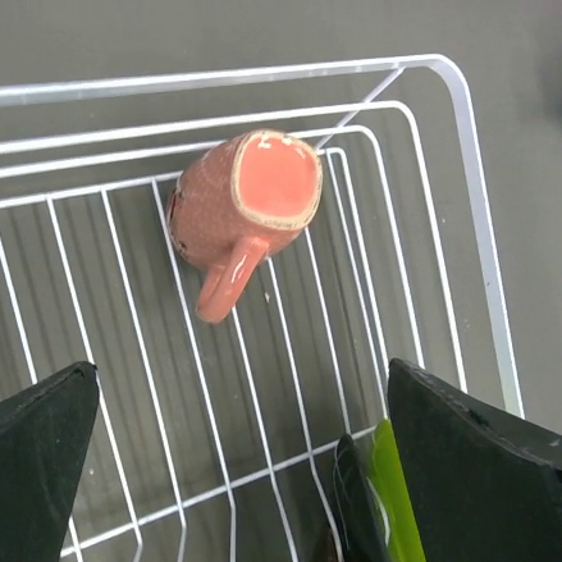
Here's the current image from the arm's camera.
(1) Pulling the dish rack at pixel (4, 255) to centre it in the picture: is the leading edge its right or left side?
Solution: Right
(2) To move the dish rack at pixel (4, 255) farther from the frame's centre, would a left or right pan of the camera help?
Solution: Right
